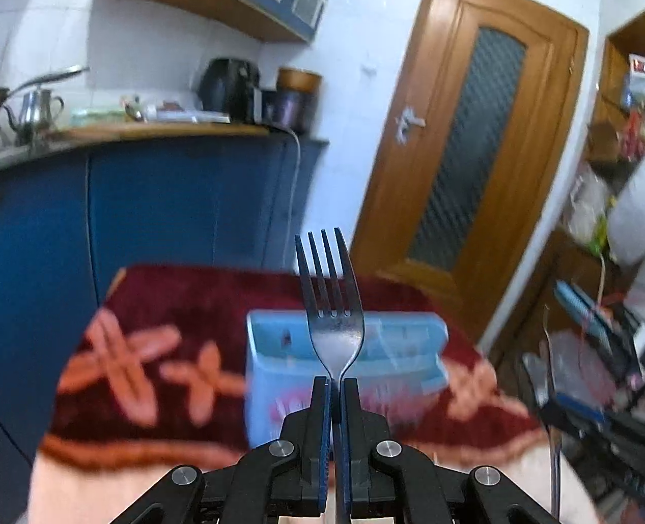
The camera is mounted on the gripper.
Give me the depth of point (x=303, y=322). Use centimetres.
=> 26.2 cm.
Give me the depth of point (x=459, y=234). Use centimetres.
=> 143.3 cm.
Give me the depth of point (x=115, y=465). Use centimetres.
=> 17.8 cm.
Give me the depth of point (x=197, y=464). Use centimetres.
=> 20.6 cm.
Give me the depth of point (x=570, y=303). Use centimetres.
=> 46.5 cm.
